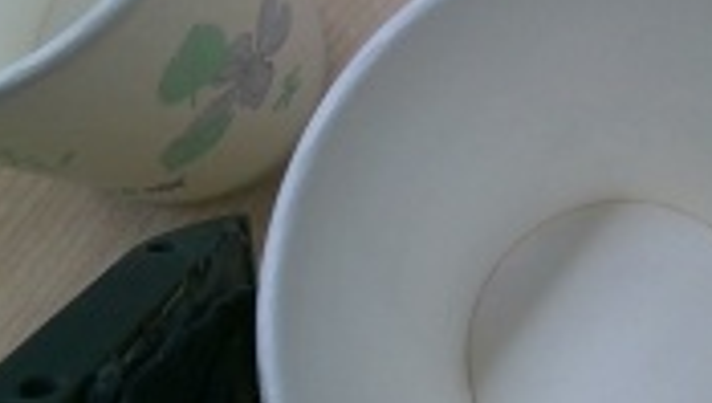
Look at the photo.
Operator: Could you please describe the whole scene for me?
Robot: This is a slightly blurry close-up of two pale paper cups on a light wood-look surface. The one on the right is seen from above, showing its plain interior, while the one at the upper left has a green and greyish-purple plant design on its side. A dark, angular object with holes in it, possibly part of the gripper, comes in from the lower left.
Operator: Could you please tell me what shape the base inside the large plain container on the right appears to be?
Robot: Round, partly out of frame.
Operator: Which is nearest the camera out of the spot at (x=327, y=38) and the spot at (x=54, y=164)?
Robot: That would be the spot at (x=54, y=164).
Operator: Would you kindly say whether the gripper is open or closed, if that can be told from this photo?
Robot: It can't be told from this view.
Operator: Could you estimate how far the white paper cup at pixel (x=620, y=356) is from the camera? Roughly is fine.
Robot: 6 inches or so.
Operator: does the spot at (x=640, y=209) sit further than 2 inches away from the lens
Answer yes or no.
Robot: Yes.
